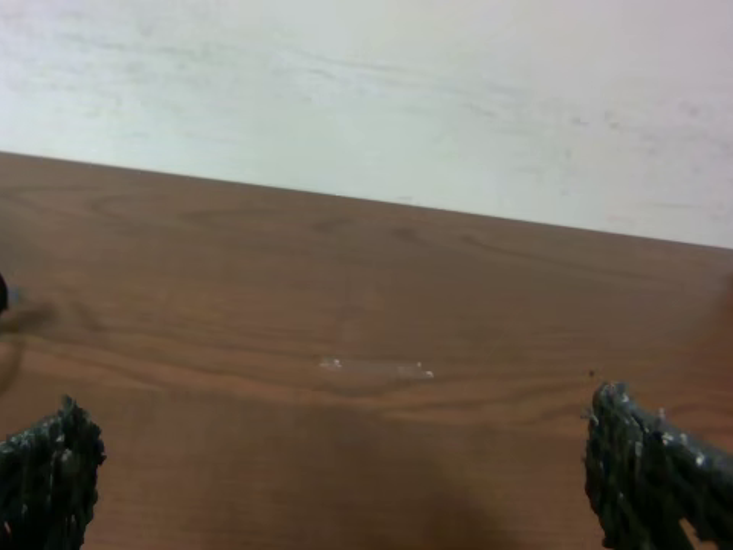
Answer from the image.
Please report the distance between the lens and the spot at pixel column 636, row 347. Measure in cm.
44.0 cm
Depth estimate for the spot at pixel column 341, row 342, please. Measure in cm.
37.6 cm
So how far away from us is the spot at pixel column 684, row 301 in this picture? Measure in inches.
20.8 in
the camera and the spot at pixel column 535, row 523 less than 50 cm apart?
yes
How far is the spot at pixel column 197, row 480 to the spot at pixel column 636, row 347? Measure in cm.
37.1 cm
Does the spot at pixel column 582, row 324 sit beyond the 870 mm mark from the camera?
no
